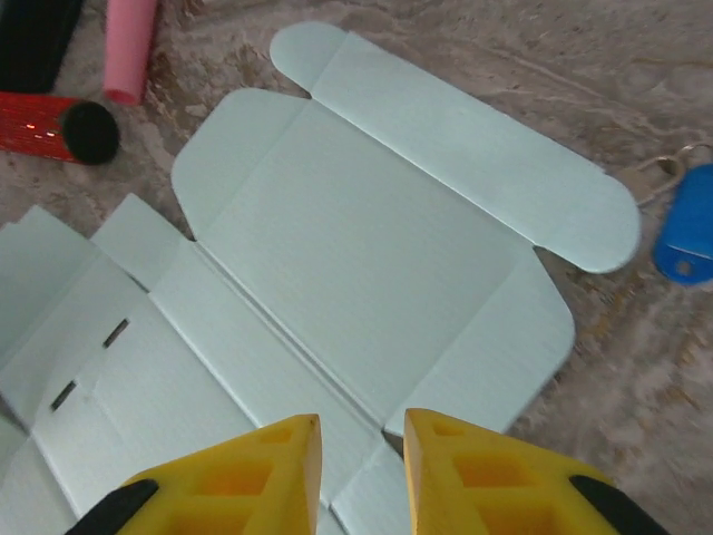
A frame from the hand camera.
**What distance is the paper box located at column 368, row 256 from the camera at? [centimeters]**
Roughly 20.7 centimeters.

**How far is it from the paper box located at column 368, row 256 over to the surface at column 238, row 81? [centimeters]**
They're about 14.2 centimeters apart.

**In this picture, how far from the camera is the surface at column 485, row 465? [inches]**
Depth: 2.8 inches.

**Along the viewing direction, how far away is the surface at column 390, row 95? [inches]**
That's 8.9 inches.

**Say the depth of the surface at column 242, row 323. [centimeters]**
21.9 centimeters, roughly.

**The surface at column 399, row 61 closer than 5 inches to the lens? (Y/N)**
N

